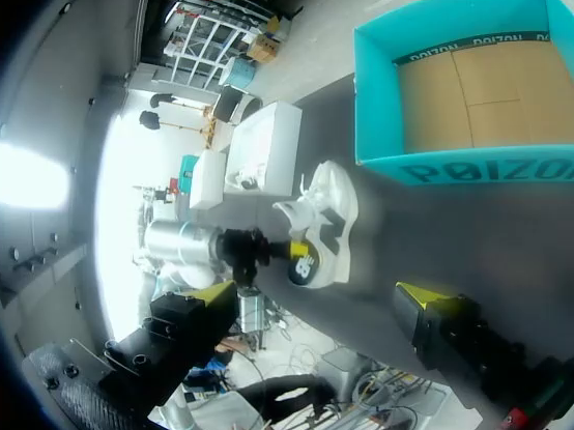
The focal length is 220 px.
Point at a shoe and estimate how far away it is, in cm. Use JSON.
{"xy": [321, 217], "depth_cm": 44.9}
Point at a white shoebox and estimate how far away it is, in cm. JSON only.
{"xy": [276, 149], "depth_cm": 61.6}
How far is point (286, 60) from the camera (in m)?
2.45
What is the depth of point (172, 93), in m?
3.42
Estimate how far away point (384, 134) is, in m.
0.34
